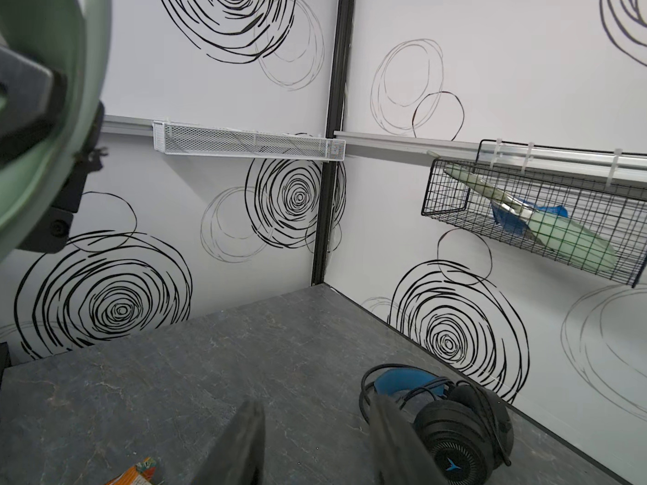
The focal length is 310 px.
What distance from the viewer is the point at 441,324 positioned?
2.373ft

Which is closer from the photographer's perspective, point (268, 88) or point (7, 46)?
point (7, 46)

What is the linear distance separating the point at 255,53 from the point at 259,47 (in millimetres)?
17

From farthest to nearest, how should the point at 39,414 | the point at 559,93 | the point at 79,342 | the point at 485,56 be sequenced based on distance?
1. the point at 79,342
2. the point at 485,56
3. the point at 559,93
4. the point at 39,414

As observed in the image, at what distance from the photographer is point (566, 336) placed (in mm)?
546

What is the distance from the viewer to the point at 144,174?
2.050 ft

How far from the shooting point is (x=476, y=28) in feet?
1.929

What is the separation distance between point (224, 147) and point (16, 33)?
23.51 inches

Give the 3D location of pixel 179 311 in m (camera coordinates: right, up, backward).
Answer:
(-0.355, -0.159, -0.752)

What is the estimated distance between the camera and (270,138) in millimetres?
723

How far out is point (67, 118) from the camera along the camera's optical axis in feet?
0.262

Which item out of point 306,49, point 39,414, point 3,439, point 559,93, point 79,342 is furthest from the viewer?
point 306,49

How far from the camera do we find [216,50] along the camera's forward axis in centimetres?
64.3

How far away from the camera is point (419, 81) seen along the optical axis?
0.693 meters

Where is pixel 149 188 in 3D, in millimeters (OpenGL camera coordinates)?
(-369, 107, -639)

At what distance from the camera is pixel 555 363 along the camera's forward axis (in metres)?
0.560

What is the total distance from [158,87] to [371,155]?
51.9 cm

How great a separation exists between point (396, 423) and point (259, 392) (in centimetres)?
51.4

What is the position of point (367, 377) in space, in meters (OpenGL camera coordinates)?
(0.082, -0.243, -0.602)

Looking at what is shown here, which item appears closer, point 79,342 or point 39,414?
point 39,414

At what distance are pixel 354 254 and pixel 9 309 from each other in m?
0.762

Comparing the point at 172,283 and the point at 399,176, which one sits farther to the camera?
the point at 399,176

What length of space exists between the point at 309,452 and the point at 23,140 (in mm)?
481
